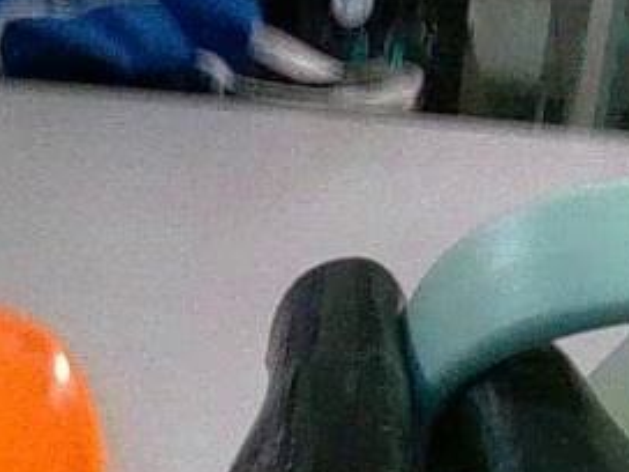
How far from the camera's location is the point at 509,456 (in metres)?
0.07

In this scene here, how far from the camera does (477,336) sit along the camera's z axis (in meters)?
0.08

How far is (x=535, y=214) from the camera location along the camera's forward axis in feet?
0.25

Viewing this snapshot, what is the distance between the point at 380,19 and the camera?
101.4 centimetres

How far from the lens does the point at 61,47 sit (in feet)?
2.56

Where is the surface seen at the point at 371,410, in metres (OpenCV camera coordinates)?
(0.004, 0.013, 0.068)

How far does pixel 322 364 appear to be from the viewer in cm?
7.3

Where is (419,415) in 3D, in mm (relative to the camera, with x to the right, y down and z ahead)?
(9, 15, 77)

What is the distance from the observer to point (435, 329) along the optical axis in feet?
0.26

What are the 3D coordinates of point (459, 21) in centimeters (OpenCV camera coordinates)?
(17.0, -25.1, 111.3)

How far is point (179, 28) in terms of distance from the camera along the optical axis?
0.81 meters

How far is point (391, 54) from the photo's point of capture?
0.96 metres

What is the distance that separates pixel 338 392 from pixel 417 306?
17mm
